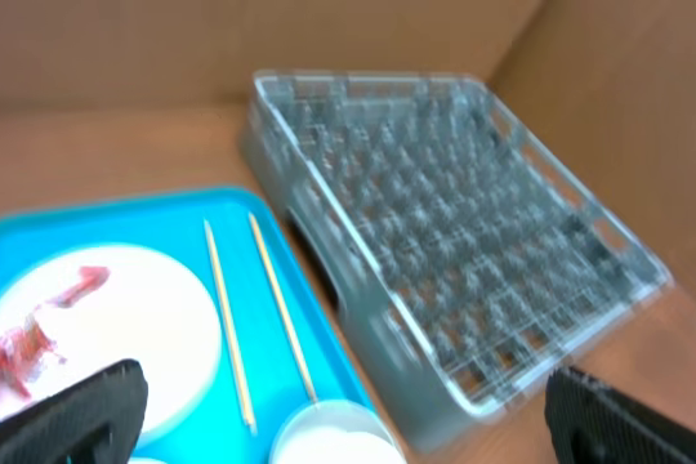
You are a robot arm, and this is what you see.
[INFO] gripper lateral delta to the smaller plate seen at column 145, row 320: Left 8 inches
[INFO] the tray seen at column 156, row 223 sideways correction: Left 9 inches
[INFO] axial distance tip to the smaller plate seen at column 145, row 320: 10 inches
[INFO] the tray seen at column 156, row 223 distance to camera: 19 inches
